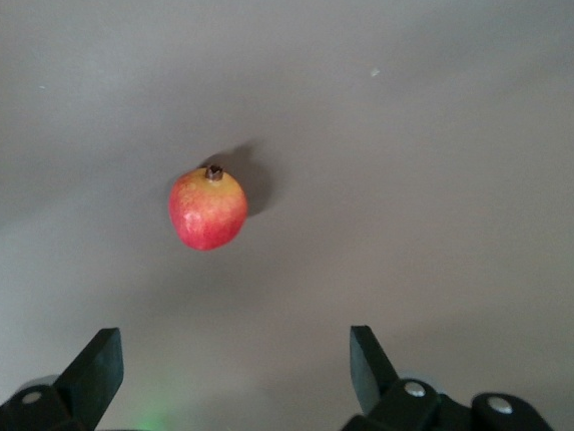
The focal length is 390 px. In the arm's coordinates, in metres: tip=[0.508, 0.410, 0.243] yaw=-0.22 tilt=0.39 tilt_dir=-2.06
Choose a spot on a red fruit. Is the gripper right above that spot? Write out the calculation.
Red fruit: at (206, 202)
Where the gripper would land: (274, 135)
Error right in the image ≈ -0.057 m
Error up in the image ≈ -0.043 m
Image right, in the arm's axes = (cos(yaw), sin(yaw)) = (cos(-0.22), sin(-0.22)) = (0.976, -0.218)
Image up, in the arm's axes = (-sin(yaw), cos(yaw)) = (0.218, 0.976)
Move = error right × image right + error up × image up = -0.057 × (0.976, -0.218) + (-0.043) × (0.218, 0.976) = (-0.065, -0.030) m
Goal = tip + move = (0.508, 0.410) + (-0.065, -0.030) = (0.443, 0.380) m
Length of the move = √((-0.065)² + (-0.030)²) = 0.072 m
Lined up (within 0.02 m)? 0.072 ≥ 0.02, so no
